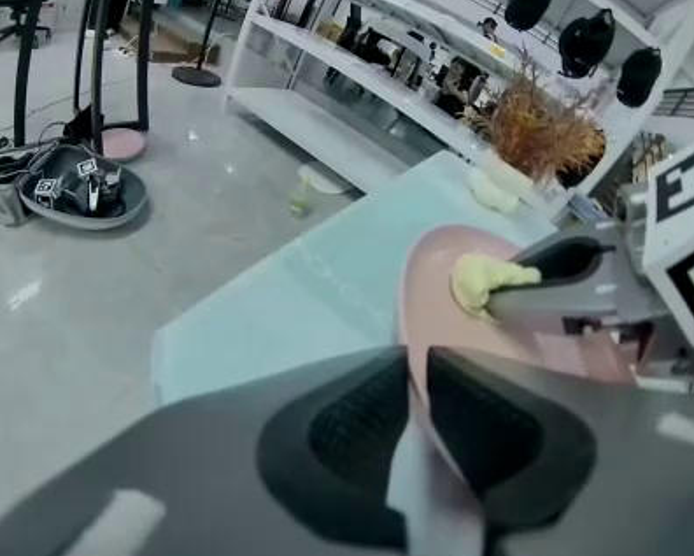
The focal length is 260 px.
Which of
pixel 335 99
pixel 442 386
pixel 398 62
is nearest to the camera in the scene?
pixel 442 386

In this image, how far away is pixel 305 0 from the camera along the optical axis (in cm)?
389.4

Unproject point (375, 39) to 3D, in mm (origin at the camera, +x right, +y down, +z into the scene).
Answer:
(155, -2165, 1807)

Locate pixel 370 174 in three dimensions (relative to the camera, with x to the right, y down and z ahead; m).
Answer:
(0.116, -0.560, 1.363)

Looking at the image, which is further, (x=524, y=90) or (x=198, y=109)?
(x=198, y=109)

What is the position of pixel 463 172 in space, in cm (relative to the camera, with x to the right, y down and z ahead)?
(22.2, -20.0, 44.6)

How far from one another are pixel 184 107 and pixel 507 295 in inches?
78.78

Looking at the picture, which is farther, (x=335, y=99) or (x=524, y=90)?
(x=335, y=99)

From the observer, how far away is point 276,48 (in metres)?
1.660

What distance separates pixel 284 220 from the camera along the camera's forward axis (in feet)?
3.915

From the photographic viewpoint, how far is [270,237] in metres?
1.106

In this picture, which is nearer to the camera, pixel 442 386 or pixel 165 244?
pixel 442 386

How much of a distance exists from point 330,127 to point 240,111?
2.223 ft

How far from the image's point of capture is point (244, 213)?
3.708ft

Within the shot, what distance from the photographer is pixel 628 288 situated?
93 mm

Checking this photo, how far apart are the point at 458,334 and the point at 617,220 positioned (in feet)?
0.452

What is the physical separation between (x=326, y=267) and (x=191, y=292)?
0.840 meters

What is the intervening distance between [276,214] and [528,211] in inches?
40.38

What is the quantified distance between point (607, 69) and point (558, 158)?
1484 millimetres

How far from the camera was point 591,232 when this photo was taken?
0.442 ft

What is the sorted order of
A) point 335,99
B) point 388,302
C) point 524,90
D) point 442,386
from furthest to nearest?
point 335,99
point 524,90
point 388,302
point 442,386

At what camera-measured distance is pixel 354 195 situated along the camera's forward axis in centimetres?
150.9

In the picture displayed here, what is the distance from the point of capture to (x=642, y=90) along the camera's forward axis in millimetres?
394
